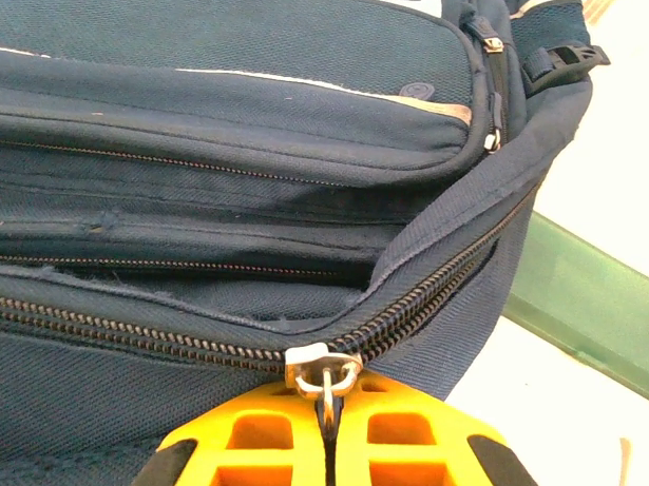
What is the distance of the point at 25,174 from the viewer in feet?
0.426

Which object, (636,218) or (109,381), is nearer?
(109,381)

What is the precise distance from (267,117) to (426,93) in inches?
2.86

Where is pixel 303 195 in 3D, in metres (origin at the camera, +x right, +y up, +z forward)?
(-0.007, 0.016, 0.142)

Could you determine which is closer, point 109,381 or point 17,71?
point 109,381

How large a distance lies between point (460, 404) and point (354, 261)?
10.9 cm

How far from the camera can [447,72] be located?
0.626 ft

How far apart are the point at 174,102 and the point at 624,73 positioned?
18.47 inches

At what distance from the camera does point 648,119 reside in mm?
392

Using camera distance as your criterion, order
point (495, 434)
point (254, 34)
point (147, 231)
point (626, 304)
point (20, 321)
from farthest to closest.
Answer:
1. point (626, 304)
2. point (254, 34)
3. point (147, 231)
4. point (20, 321)
5. point (495, 434)

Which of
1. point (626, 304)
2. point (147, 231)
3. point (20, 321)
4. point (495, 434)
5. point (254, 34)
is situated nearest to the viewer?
point (495, 434)

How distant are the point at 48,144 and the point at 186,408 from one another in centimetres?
9.7

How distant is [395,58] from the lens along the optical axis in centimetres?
19.3

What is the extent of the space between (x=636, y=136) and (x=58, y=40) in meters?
0.450

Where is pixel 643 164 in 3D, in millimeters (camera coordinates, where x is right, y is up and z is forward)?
(283, 69, 360)

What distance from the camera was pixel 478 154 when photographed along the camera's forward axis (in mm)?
161

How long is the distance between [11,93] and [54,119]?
24mm

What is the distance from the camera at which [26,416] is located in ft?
0.309

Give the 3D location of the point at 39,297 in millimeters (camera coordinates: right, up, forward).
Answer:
(-58, -11, 83)

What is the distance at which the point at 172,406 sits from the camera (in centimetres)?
9.3

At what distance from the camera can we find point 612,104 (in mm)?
388

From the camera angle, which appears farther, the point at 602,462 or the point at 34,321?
the point at 602,462

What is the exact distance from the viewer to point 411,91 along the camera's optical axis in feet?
0.586
